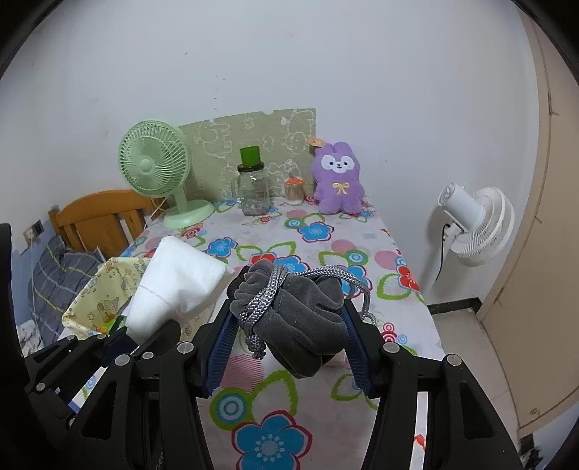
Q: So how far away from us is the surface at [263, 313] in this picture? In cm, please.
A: 9.5 cm.
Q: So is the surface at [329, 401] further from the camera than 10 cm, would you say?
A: Yes.
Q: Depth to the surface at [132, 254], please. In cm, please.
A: 50.3 cm.
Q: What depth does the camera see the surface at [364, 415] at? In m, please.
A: 0.188 m.
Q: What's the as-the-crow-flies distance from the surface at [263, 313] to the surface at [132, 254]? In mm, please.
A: 580 mm.
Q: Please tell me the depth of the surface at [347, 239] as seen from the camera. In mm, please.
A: 485 mm.
